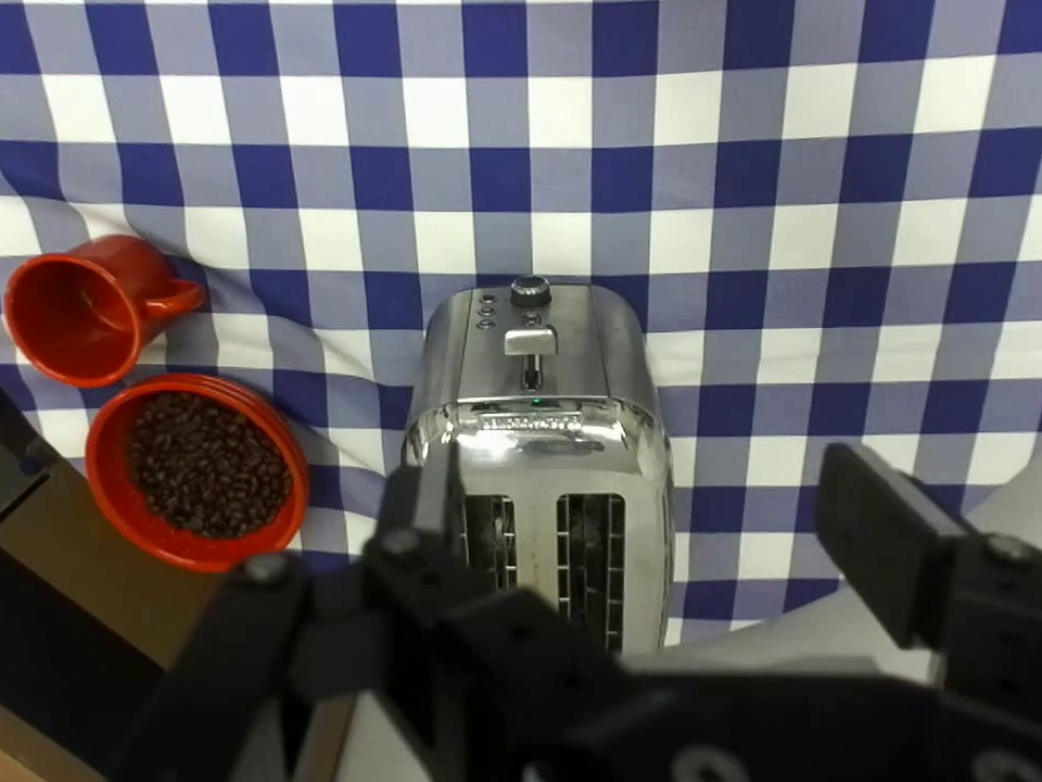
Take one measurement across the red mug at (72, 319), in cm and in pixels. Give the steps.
Actual size ≈ 10.9 cm
Edge pixels: (30, 360), (152, 246)
Size in pixels = √((152 − 30)² + (360 − 246)²) = 167 px
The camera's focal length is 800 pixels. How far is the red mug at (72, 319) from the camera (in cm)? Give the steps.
Distance from the camera = focal length × actual size ÷ size in pixels = 800 × 10.9 ÷ 167 = 52.2 cm
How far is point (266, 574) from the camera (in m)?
0.11
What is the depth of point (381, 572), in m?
0.12
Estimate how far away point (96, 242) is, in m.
0.55
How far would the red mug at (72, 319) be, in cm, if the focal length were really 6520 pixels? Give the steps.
Distance from the camera = focal length × actual size ÷ size in pixels = 6520 × 10.9 ÷ 167 = 425.6 cm
